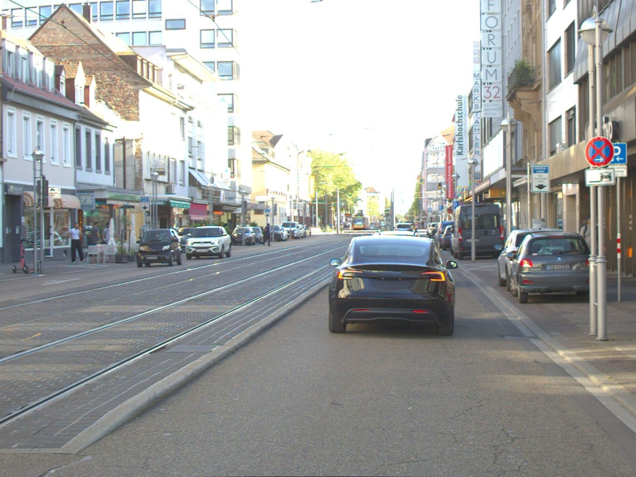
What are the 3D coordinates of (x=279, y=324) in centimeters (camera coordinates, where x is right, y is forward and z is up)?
(-61, 2129, -133)

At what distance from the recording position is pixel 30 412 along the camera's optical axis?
1133 cm

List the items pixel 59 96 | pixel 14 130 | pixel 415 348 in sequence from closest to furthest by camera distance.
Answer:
pixel 415 348, pixel 14 130, pixel 59 96

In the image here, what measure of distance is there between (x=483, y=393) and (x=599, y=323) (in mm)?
9585

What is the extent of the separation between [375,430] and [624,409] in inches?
114

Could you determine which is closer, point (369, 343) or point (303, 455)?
point (303, 455)

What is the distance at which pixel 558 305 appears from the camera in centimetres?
2744

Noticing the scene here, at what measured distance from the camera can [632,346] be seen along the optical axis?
18194mm

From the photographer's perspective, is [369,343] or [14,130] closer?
[369,343]

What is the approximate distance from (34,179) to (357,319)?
4326 centimetres

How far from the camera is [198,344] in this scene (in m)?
17.6

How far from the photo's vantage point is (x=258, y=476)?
848 centimetres

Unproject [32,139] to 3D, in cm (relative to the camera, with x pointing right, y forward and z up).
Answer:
(-1258, 5993, 432)

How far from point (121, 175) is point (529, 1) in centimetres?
2477

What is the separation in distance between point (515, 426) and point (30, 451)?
404 cm

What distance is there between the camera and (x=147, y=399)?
458 inches

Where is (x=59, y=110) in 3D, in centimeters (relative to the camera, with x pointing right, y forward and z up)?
(-1206, 6343, 594)

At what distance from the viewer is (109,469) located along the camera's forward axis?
865cm

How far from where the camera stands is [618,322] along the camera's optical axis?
2241 centimetres

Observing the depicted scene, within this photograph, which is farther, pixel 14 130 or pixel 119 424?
pixel 14 130

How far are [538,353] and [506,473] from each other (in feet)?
30.3

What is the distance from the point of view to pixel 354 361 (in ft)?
53.7

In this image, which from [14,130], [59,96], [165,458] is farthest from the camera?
[59,96]
